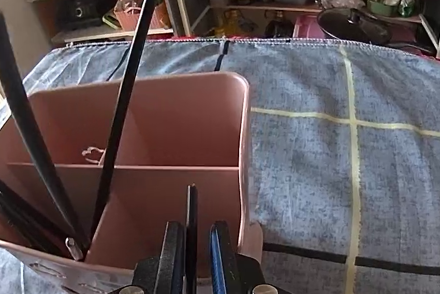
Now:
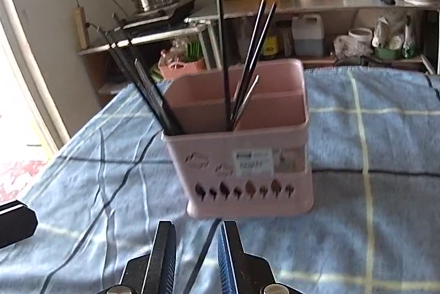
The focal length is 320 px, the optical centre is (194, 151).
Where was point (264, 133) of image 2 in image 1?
hidden
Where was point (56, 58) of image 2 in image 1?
[1, 8]
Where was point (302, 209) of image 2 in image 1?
out of view
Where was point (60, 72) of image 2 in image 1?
[7, 23]
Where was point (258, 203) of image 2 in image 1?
out of view
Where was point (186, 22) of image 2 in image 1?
out of view
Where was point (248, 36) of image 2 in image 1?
out of view
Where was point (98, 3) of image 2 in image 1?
out of view
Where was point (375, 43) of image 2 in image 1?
out of view
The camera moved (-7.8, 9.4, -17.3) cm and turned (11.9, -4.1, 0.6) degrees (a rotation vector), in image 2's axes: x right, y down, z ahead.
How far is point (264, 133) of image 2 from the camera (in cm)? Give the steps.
In image 1: hidden, so can't triangulate
Depth by eye: about 28.8 cm
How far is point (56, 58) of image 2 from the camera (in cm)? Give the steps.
In image 1: (1, 8)
Lens distortion: too large to triangulate
Depth by eye: about 146.5 cm
